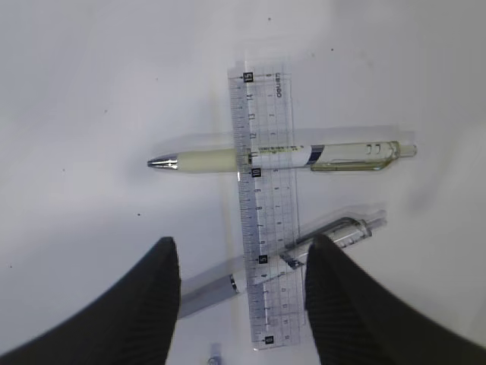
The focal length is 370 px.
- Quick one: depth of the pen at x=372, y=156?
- roughly 0.208 m
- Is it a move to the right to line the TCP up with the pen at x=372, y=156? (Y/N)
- Y
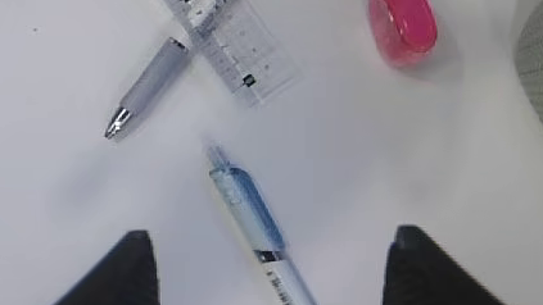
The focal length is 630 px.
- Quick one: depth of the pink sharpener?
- roughly 0.284 m
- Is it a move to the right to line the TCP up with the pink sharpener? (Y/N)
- Y
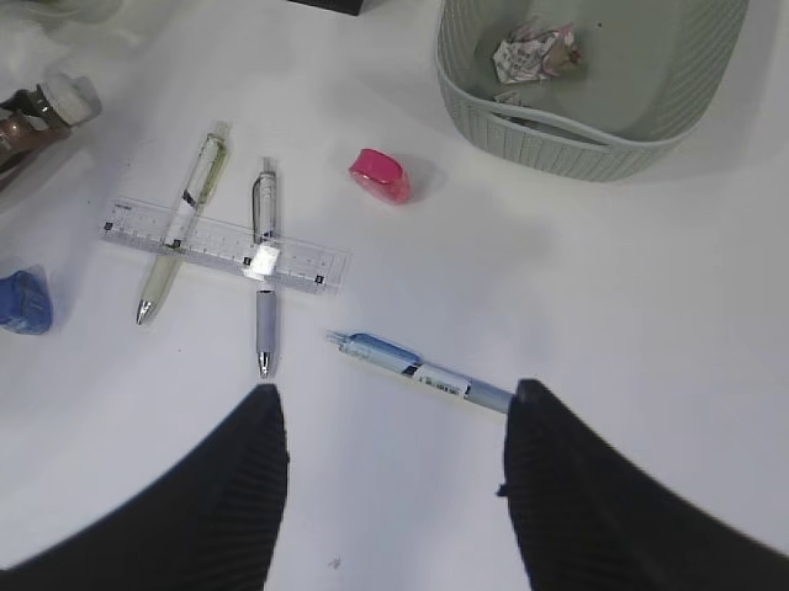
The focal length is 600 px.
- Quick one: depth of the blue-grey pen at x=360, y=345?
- roughly 0.379 m
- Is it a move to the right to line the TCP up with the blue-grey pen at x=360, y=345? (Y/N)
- N
